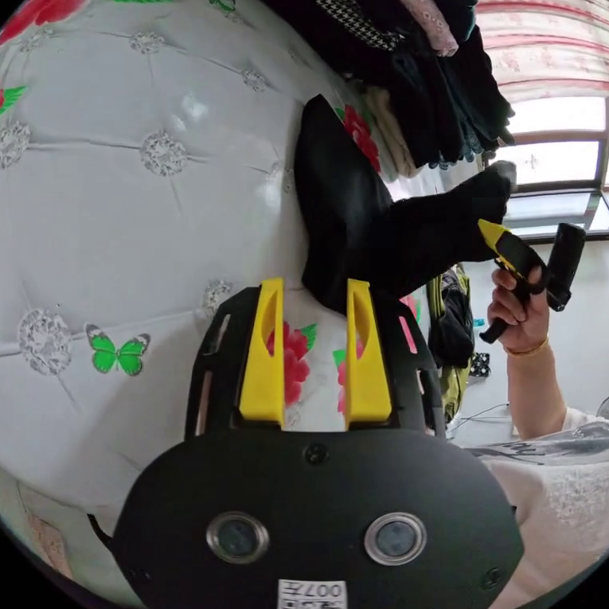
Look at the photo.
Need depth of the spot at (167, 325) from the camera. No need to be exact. ~16 cm
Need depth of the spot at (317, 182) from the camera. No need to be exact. ~25 cm
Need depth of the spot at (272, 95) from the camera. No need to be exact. ~22 cm
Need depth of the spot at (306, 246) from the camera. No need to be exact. ~28 cm
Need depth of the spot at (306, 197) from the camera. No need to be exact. ~26 cm
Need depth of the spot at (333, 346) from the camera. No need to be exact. ~33 cm
